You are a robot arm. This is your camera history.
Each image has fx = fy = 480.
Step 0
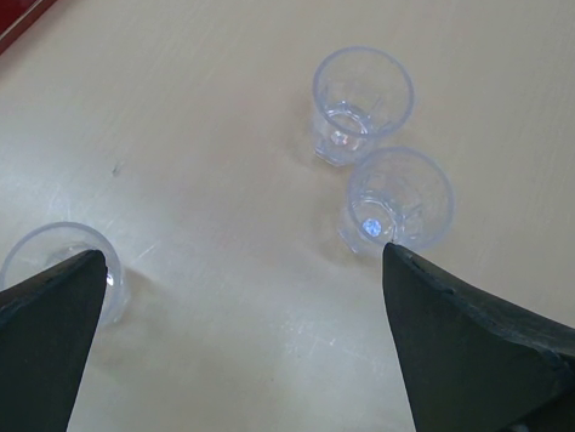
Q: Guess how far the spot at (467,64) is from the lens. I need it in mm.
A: roughly 397 mm
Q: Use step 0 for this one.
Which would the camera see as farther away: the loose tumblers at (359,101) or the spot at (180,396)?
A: the loose tumblers at (359,101)
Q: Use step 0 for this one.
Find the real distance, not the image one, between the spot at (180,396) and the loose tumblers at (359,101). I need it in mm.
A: roughly 248 mm
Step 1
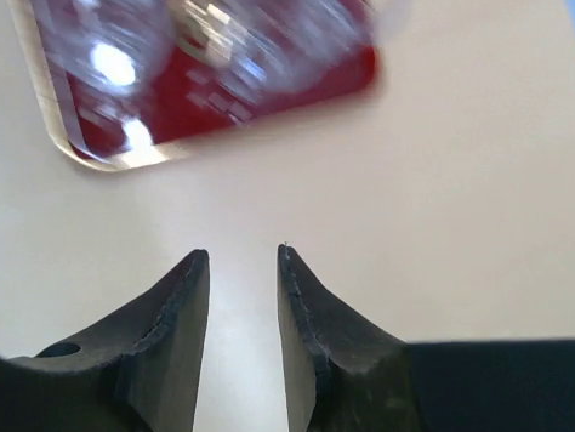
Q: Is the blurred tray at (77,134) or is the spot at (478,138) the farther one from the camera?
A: the spot at (478,138)
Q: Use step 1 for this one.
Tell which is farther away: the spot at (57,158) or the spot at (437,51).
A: the spot at (437,51)
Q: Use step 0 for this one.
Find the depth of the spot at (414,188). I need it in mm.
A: roughly 358 mm
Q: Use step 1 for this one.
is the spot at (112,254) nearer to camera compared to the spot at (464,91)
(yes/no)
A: yes
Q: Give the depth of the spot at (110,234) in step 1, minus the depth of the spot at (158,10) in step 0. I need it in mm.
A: -65 mm
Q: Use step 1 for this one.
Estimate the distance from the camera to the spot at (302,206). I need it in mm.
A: roughly 353 mm
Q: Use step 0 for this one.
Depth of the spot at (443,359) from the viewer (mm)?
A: roughly 103 mm
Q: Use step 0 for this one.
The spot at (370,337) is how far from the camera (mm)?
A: roughly 329 mm
